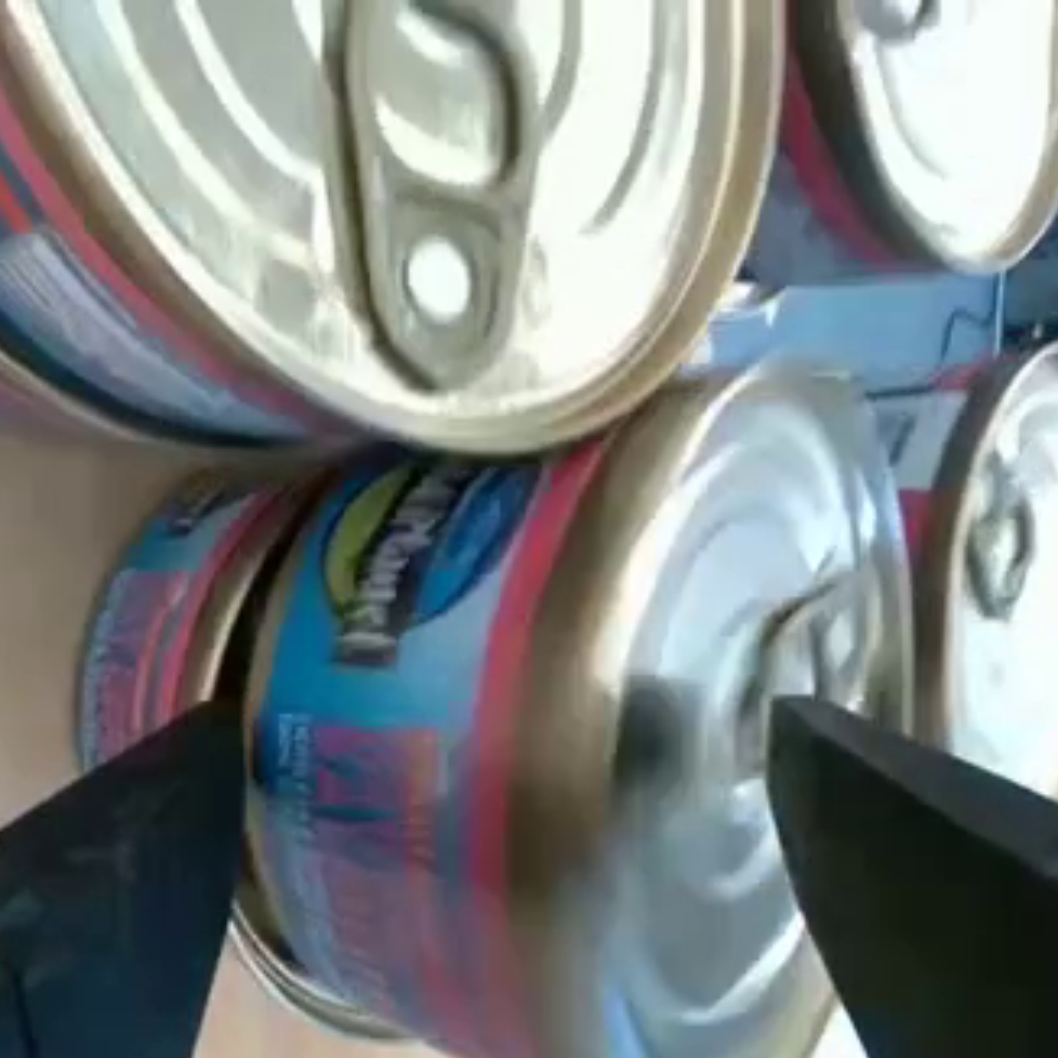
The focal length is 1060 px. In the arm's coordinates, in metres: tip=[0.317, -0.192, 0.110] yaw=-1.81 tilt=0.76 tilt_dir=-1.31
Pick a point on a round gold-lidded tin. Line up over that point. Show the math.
Round gold-lidded tin: at (559, 780)
Spot straight below the gripper: (493, 760)
Offset right in the picture ≈ -0.006 m (measured in the arm's xy plane; from this camera angle, the point appears right of the landing spot)
Offset up in the picture ≈ 0.002 m
Picture right, in the arm's axes = (cos(yaw), sin(yaw)) = (cos(-1.81), sin(-1.81)) = (-0.237, -0.972)
Picture up, in the arm's axes = (-sin(yaw), cos(yaw)) = (0.972, -0.237)
Move = offset right * picture right + offset up * picture up = -0.006 * (-0.237, -0.972) + 0.002 * (0.972, -0.237) = (0.003, 0.005) m
Target = tip + move = (0.317, -0.192) + (0.003, 0.005) = (0.320, -0.187) m
Length of the move = sqrt(0.003^2 + 0.005^2) = 0.006 m
Already lined up (within 0.02 m)? 0.006 < 0.02, so yes
